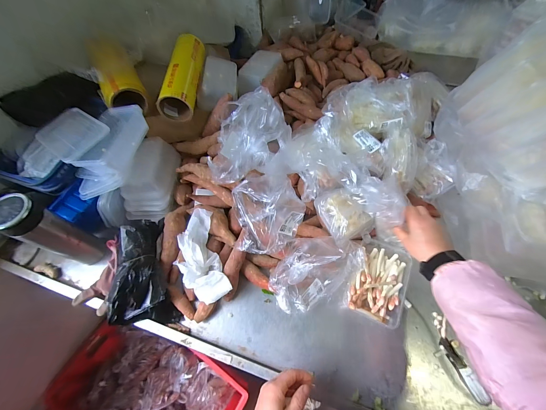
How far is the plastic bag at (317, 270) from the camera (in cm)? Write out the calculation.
Edges: (273, 270), (360, 270)
True span ≈ 17.8 cm
Apparent span = 360 - 273 = 87 px
Focal length ≈ 250 px
Distance from the camera = focal length × true span / apparent span = 250 × 17.8 / 87 = 51.1 cm
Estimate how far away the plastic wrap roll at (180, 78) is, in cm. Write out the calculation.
Edges: (194, 35), (171, 119)
True span ≈ 24.1 cm
Apparent span = √((194 - 171)² + (119 - 35)²) = 87 px
Distance from the camera = focal length × true span / apparent span = 250 × 24.1 / 87 = 69.3 cm
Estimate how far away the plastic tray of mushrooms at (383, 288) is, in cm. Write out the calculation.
Edges: (394, 249), (369, 317)
True span ≈ 15.7 cm
Apparent span = √((394 - 369)² + (317 - 249)²) = 72 px
Distance from the camera = focal length × true span / apparent span = 250 × 15.7 / 72 = 54.5 cm
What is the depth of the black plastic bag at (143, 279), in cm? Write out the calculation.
Edges: (137, 220), (137, 321)
True span ≈ 22.2 cm
Apparent span = 321 - 220 = 101 px
Distance from the camera = focal length × true span / apparent span = 250 × 22.2 / 101 = 55.0 cm
